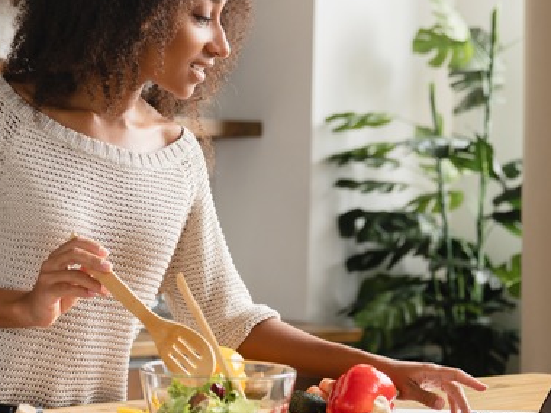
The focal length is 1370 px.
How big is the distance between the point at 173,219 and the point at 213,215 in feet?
0.48

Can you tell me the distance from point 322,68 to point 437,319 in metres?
0.80

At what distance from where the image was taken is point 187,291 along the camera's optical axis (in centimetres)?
166

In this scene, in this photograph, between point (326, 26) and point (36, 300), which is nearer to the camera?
point (36, 300)

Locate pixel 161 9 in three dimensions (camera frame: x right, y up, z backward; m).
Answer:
(-0.16, 0.28, -1.97)

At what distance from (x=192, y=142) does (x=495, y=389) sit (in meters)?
0.62

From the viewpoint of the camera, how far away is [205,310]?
2.14 m

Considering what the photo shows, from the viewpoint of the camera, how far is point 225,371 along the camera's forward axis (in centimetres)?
160

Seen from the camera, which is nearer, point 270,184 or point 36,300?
point 36,300

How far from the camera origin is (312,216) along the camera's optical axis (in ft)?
13.1

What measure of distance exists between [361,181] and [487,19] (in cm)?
67

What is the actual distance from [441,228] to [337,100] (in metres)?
0.51

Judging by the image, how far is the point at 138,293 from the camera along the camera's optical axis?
2.00 metres

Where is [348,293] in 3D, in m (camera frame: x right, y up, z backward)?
(0.22, -0.26, -4.09)

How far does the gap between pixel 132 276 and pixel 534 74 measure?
6.08 ft

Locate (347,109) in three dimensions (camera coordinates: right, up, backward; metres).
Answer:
(0.21, 0.29, -4.05)

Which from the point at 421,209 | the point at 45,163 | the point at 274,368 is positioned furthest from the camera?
the point at 421,209

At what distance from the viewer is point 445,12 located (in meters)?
3.94

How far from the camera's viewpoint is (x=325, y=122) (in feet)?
13.0

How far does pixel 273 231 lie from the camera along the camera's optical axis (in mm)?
4110

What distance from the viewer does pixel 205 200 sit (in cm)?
212

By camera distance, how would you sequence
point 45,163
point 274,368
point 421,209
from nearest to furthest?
point 274,368 < point 45,163 < point 421,209

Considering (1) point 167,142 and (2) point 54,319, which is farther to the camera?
(1) point 167,142
